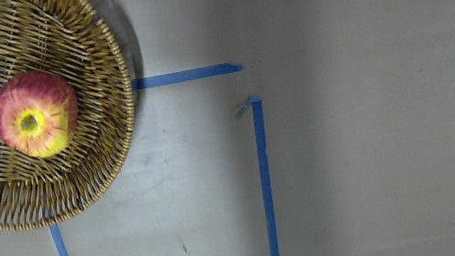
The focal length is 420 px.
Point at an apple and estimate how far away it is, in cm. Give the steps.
Position in the image: (35, 104)
Edge pixels: (22, 153), (49, 73)
Size in the image = sqrt((49 - 22)^2 + (153 - 73)^2) = 84 px
Physical size: about 7.0 cm
Depth = focal length * physical size / size in the image = 420 * 7.0 / 84 = 35.0 cm
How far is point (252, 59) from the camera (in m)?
0.388
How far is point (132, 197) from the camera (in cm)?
44.0
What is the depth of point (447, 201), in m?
0.456
